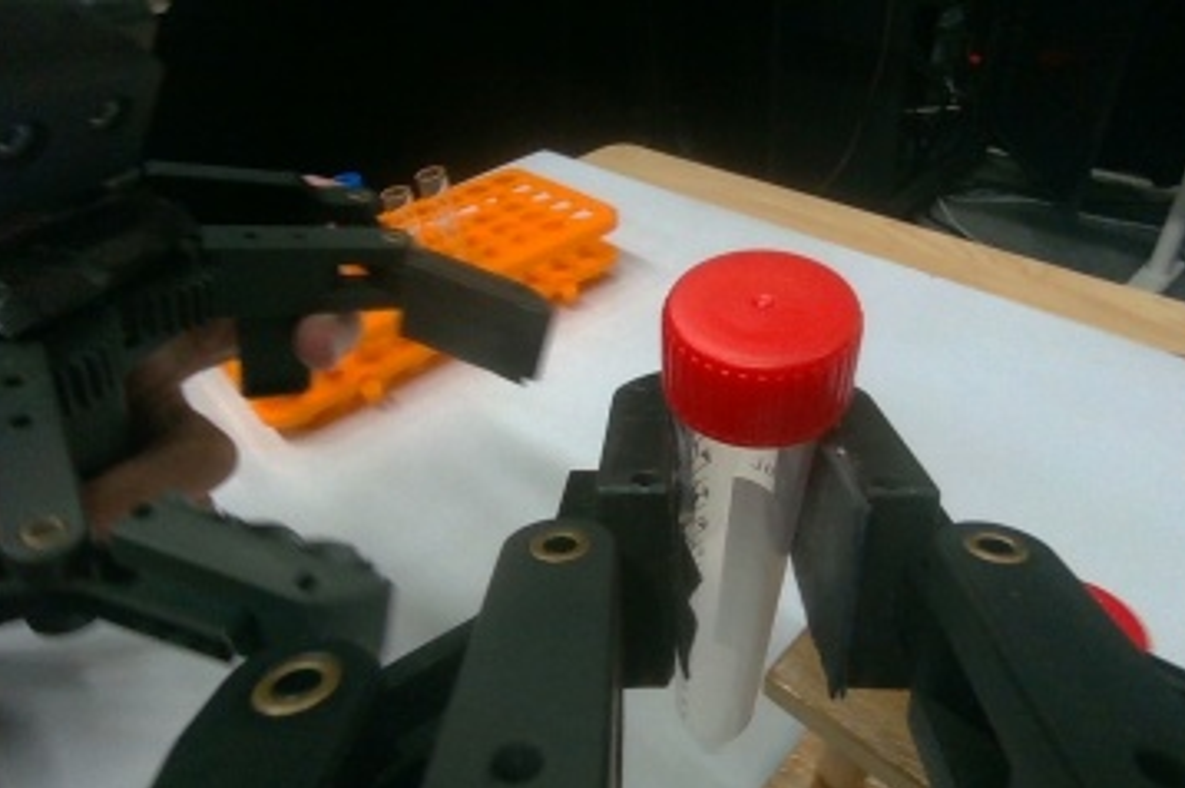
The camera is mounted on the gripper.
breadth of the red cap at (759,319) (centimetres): 2
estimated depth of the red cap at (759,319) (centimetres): 7
